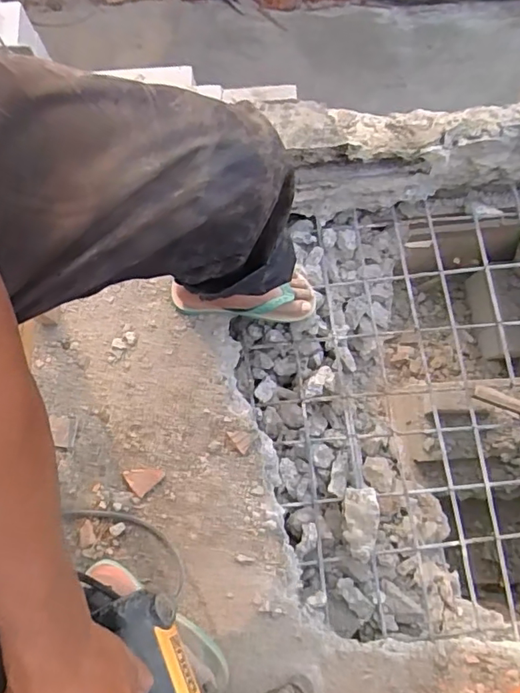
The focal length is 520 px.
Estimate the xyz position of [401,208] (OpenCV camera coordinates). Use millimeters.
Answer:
(302, -297, 1140)

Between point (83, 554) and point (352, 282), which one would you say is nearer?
point (83, 554)

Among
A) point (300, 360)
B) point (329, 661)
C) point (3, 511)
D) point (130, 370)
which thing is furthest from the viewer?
point (300, 360)

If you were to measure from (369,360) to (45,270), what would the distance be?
0.84 m

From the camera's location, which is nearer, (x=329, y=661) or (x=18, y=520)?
(x=18, y=520)

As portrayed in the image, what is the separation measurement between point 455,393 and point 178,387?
198.1cm

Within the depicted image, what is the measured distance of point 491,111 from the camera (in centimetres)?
101.4

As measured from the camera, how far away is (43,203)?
39.9 cm

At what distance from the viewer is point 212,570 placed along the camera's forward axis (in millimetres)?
848

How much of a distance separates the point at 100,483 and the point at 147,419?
0.428ft

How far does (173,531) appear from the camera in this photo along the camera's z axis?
0.86 metres

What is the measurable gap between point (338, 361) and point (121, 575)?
21.72 inches

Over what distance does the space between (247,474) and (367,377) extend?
1.355 feet

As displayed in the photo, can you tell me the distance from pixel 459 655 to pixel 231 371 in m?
0.58

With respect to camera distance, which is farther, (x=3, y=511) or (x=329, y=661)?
(x=329, y=661)

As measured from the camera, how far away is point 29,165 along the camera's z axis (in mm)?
387

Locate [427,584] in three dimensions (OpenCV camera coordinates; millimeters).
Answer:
(312, 444, 987)

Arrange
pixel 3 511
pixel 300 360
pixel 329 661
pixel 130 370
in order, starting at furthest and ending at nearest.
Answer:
pixel 300 360 → pixel 130 370 → pixel 329 661 → pixel 3 511

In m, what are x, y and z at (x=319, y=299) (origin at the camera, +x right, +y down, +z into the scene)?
(0.117, -0.093, 1.054)

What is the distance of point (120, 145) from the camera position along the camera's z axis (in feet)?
1.35

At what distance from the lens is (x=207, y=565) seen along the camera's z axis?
84.9 cm

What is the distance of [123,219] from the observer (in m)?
0.43

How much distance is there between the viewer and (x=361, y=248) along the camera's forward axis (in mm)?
1144
